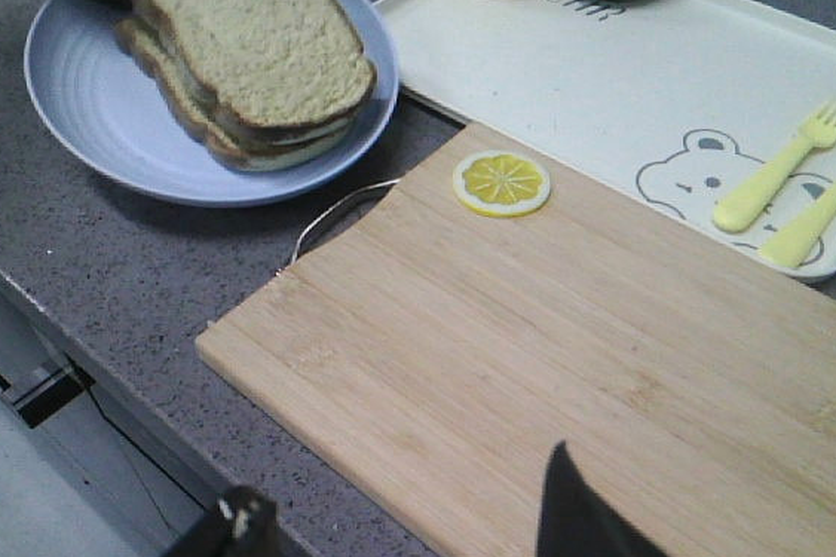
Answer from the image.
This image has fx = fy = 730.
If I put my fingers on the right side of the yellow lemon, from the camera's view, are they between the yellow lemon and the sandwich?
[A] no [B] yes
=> [A]
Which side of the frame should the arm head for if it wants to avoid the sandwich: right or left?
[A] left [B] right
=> [B]
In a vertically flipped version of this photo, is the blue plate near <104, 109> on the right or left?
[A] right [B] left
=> [B]
